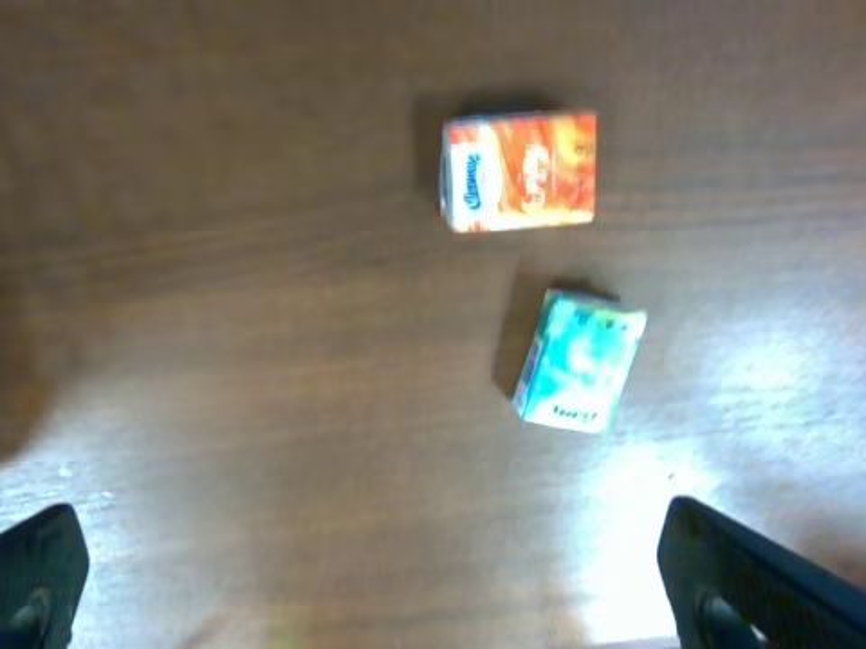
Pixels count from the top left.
### Check whether the width of the orange box is under 0.03 meters. Reply YES or NO.
NO

### what depth is the orange box at
Give it in m.
0.296 meters

